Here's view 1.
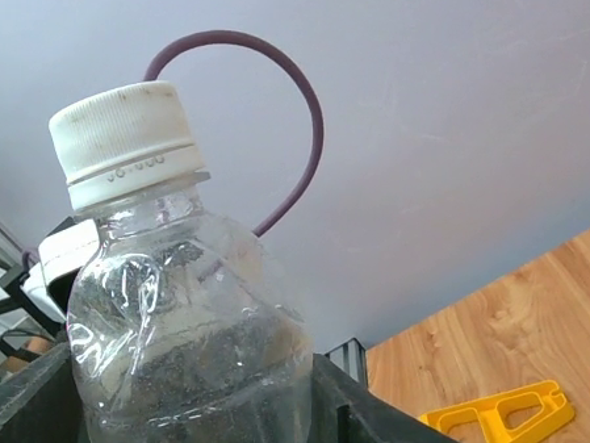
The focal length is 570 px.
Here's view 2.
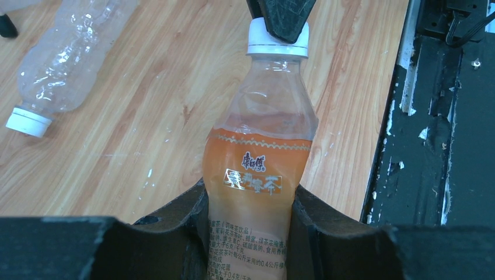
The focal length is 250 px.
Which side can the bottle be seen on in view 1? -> left
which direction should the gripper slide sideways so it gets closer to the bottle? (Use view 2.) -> left
